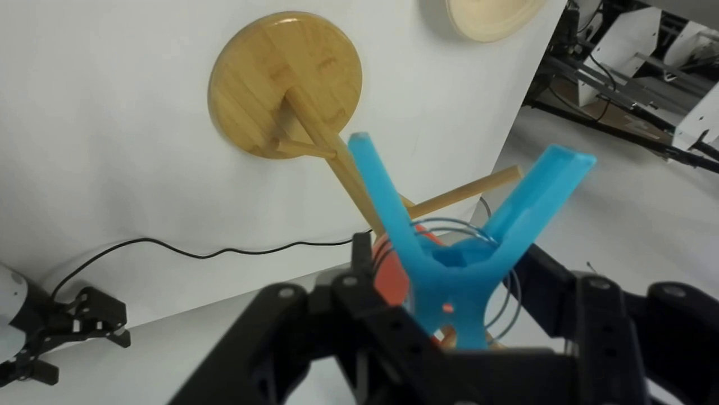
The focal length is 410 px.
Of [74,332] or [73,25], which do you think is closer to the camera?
[73,25]

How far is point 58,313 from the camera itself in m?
0.435

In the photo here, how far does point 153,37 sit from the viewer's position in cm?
34.4

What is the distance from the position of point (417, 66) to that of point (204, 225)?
1.048ft

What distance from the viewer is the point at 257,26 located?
36.9cm

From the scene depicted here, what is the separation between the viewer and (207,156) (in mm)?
440

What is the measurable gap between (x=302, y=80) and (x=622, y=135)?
88.0 centimetres

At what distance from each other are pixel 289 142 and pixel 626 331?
239 mm

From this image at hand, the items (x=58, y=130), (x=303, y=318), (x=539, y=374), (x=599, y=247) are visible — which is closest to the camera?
(x=539, y=374)

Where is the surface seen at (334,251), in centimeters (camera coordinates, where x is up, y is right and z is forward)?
(-7.6, -4.3, 66.2)

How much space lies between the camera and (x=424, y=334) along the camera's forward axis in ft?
0.304

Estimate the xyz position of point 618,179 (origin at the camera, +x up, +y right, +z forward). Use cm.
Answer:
(6.8, 71.0, 114.2)

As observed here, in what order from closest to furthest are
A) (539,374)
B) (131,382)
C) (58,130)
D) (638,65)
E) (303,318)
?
1. (539,374)
2. (303,318)
3. (58,130)
4. (131,382)
5. (638,65)

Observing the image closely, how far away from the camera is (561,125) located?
131.7 cm

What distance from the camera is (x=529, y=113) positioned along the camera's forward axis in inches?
52.45

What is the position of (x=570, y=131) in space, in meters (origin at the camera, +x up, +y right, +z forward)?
(0.229, 0.662, 1.304)

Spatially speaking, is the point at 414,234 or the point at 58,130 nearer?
the point at 414,234

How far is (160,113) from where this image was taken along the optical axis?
0.387m

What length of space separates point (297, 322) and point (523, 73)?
580mm

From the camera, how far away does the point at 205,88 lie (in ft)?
1.285

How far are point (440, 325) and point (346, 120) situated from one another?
362mm

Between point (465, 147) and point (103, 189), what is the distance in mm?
486

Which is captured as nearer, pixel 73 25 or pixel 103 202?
pixel 73 25
